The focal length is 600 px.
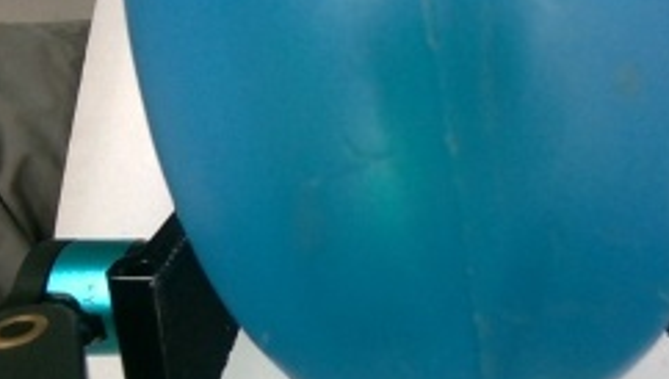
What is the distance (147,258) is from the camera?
0.257ft

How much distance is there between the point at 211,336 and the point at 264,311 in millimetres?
33

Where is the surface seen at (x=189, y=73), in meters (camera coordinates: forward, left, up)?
(0.053, 0.012, 0.010)

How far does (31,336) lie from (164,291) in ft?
0.05

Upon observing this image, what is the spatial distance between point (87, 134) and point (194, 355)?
0.628 feet

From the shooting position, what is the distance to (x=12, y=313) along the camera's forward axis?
7.0cm

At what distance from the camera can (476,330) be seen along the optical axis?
0.06m

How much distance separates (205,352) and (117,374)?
138mm

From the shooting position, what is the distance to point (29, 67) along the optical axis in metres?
0.31

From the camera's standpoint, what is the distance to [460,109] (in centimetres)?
4.7

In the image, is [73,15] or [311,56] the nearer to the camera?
[311,56]

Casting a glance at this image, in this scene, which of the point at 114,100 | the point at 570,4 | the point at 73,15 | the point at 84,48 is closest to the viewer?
the point at 570,4

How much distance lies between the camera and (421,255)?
0.05 meters

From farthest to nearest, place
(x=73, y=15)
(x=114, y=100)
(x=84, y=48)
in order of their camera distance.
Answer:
(x=73, y=15) > (x=84, y=48) > (x=114, y=100)

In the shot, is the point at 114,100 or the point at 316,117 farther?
the point at 114,100

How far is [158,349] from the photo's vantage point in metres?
0.08

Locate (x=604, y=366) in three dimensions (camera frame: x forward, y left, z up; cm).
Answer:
(6.3, -2.9, -1.9)

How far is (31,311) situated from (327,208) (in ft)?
0.13

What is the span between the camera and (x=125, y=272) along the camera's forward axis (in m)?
0.08

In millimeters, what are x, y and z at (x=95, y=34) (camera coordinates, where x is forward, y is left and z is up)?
(272, 106, 69)

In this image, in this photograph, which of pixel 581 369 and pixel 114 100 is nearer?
pixel 581 369

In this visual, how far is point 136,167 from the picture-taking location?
0.789ft

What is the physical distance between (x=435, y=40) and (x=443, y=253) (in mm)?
19
